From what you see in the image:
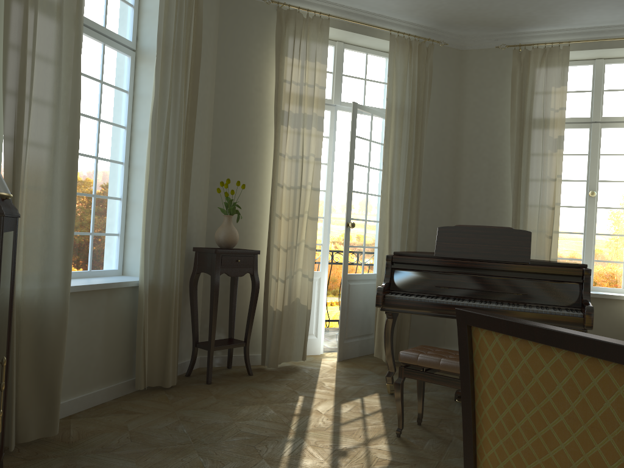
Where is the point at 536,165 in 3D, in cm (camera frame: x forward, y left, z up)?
(568, -236, 72)

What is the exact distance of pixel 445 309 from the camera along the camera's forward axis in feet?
13.2

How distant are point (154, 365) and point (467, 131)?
415cm

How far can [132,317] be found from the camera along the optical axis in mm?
4112

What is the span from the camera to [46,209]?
3084mm

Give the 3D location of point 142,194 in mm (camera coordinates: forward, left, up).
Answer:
(4377, 1370, 323)

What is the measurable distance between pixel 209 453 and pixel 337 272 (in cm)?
1036

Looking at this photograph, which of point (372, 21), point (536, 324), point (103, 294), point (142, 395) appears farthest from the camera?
point (372, 21)

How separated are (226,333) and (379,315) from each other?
1.57 meters

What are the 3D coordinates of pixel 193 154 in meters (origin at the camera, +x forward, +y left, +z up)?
(4.75, 1.04, 0.70)

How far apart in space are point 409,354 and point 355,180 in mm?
2611

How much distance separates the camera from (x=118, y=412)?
144 inches

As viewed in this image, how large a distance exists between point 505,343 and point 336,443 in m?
2.21

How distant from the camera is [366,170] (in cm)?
585

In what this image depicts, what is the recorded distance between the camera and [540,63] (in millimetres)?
5674

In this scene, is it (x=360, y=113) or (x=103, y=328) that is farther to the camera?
(x=360, y=113)

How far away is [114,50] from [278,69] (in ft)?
4.93

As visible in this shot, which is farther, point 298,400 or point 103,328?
point 298,400

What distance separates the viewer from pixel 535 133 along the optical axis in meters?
5.70

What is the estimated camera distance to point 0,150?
301cm

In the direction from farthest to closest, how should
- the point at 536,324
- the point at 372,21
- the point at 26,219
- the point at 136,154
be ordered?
1. the point at 372,21
2. the point at 136,154
3. the point at 26,219
4. the point at 536,324

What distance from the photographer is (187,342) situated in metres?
4.82

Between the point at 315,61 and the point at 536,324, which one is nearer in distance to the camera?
the point at 536,324
